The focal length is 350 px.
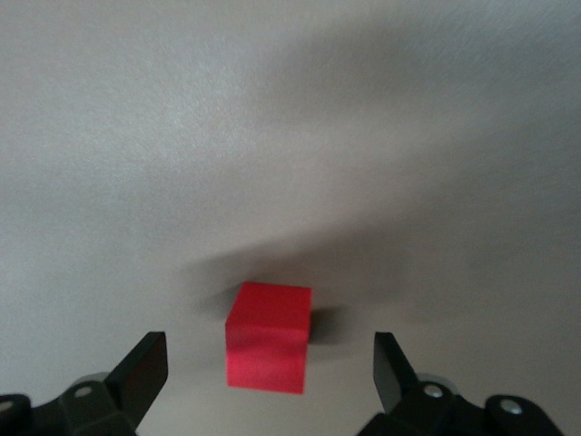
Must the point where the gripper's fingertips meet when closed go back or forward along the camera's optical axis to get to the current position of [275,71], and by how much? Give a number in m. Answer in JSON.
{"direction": "back", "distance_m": 0.022}

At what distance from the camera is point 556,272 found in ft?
0.508

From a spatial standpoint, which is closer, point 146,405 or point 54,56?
point 146,405

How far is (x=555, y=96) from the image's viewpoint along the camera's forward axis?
0.134 metres

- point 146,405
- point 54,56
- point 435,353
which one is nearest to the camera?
point 146,405

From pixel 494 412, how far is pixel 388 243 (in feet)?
0.259

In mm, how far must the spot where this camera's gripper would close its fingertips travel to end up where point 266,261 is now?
44

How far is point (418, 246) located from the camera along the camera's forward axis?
0.159 metres

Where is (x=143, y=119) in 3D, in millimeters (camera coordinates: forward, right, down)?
(155, -66, -45)

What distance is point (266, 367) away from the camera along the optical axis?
0.491ft

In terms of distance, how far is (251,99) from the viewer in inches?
5.79

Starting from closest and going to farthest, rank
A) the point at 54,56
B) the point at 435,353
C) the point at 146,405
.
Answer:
the point at 146,405 → the point at 54,56 → the point at 435,353

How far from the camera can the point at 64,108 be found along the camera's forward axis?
6.20 inches

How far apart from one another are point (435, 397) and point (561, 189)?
104 millimetres

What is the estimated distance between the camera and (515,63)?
13.2cm

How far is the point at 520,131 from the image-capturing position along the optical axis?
0.457ft

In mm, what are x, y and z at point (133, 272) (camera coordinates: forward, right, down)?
(180, -82, 26)

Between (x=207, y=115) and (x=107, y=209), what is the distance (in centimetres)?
6.9

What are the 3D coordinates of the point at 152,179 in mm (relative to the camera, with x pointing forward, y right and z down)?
(163, -66, -20)

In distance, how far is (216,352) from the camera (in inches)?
7.47

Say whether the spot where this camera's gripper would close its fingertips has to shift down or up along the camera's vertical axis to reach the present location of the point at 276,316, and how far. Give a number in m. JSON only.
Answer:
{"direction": "up", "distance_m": 0.022}

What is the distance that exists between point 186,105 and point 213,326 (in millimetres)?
110

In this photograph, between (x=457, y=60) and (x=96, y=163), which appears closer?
(x=457, y=60)

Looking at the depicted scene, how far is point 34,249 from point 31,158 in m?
0.048

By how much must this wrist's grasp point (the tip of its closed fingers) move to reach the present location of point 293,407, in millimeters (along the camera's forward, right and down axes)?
(31, 11, 41)

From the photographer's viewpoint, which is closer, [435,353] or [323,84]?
[323,84]

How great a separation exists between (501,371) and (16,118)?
26.2cm
